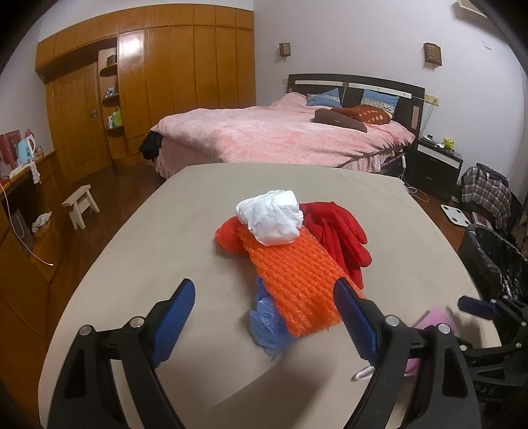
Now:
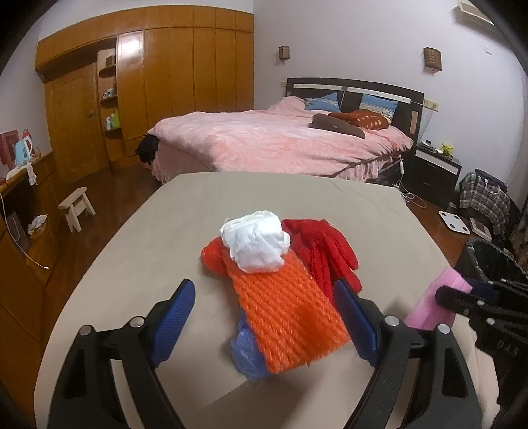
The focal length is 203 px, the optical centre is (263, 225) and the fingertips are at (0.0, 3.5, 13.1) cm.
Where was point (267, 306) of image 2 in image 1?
[285, 273]
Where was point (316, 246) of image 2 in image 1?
[327, 223]
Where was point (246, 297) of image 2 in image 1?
[264, 266]
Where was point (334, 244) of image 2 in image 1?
[344, 221]
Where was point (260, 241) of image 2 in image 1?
[278, 212]
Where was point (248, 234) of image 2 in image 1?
[266, 206]
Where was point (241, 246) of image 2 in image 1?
[259, 218]
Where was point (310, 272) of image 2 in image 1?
[322, 245]
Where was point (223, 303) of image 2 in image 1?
[238, 279]
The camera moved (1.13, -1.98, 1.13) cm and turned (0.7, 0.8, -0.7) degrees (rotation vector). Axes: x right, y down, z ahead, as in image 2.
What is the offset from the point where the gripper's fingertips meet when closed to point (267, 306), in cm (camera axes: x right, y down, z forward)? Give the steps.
Match in image 1: (285, 273)
Lens distortion: too large to triangulate
Depth by eye ≈ 13.9 cm
Right of the camera ≈ 0.2 cm
Down from the camera ≈ 5.9 cm
Offset = (right, down, depth) - fingertips = (0.2, 5.9, 13.9) - (0.0, 3.5, 13.1) = (0.2, 2.4, 0.8) cm
Between the fingers? no
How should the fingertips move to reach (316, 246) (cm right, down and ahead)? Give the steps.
Match in image 1: (327, 223)
Lens distortion: small
With the camera's turn undone = (327, 223) rotated by (-0.7, -0.8, 0.7) degrees = (324, 226)
Shift in y = 226 - 246 = -20 px
Pixels from centre = 226 - 225 = 1 px
Depth = (focal length * move down - pixels from centre * move ahead) / shift = (203 * (-1.98) - 1 * 1.13) / (-20) = (-401.94 - 1.13) / (-20) = -403.07 / (-20) = 20.2 cm
Right of the camera ≈ 5.4 cm
Down from the camera ≈ 2.1 cm
Offset = (right, down, depth) - fingertips = (5.4, 2.1, 20.2) - (0.0, 3.5, 13.1) = (5.4, -1.4, 7.1) cm
Between the fingers? no
